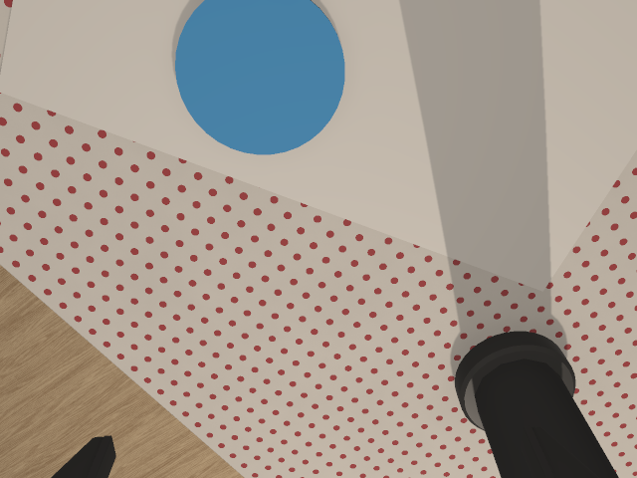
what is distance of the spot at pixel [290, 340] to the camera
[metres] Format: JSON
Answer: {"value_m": 0.463}
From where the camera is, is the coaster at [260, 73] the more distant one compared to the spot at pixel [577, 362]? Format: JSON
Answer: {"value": false}
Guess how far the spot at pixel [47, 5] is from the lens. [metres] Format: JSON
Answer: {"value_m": 0.353}
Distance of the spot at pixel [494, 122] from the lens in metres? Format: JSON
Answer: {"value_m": 0.389}
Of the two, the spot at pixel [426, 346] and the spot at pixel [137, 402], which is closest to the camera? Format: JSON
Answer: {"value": "spot at pixel [426, 346]"}
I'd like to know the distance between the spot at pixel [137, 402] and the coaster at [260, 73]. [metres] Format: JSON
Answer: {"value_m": 1.195}
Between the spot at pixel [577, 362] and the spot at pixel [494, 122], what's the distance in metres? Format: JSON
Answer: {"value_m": 0.216}
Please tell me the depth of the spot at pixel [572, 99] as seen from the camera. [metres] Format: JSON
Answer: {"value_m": 0.383}
